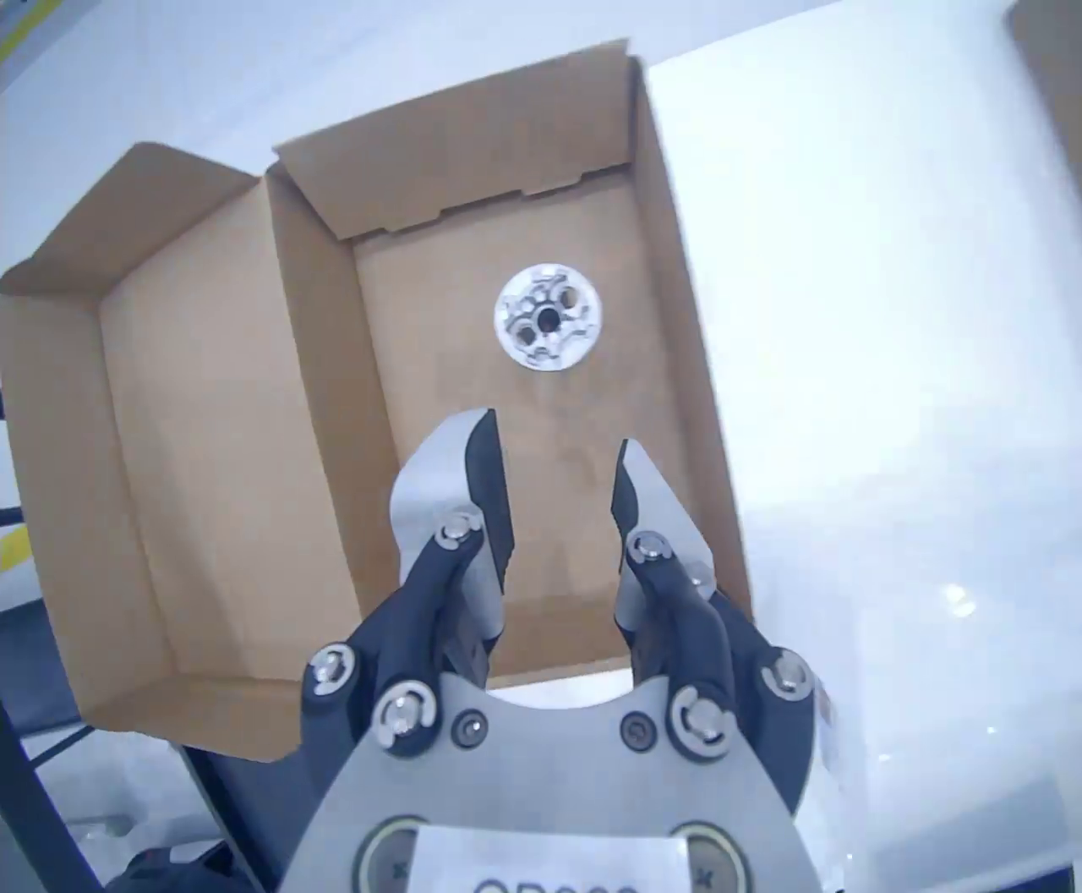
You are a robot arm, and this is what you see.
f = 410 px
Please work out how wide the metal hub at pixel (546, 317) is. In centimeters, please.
6.7 cm
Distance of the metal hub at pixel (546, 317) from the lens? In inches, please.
9.9 in
